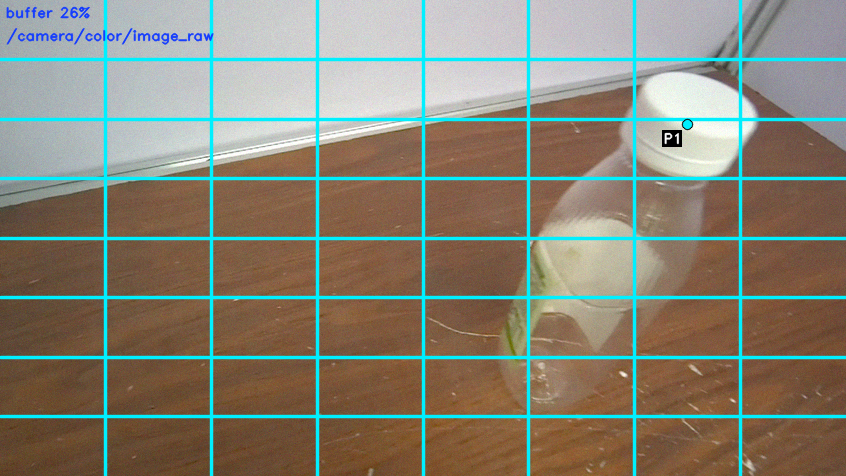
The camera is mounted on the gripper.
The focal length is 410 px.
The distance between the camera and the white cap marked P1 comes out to 143 millimeters.
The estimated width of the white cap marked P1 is 41 millimeters.
